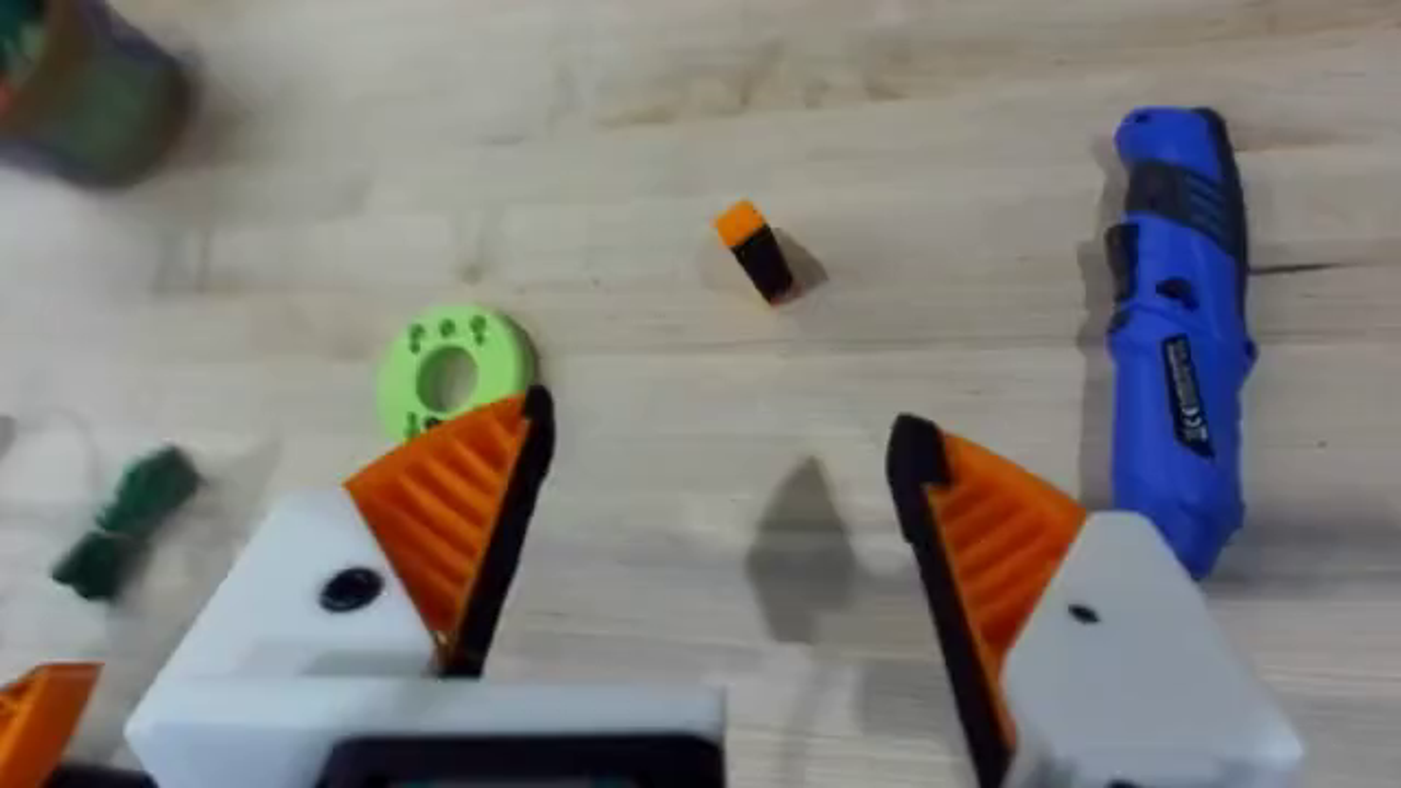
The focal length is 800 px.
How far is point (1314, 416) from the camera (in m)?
0.340
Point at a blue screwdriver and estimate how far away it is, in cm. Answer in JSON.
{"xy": [1174, 375], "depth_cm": 31.9}
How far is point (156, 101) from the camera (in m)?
0.536
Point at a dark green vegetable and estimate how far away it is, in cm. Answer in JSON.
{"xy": [128, 522], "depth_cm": 46.8}
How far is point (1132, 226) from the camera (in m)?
0.346
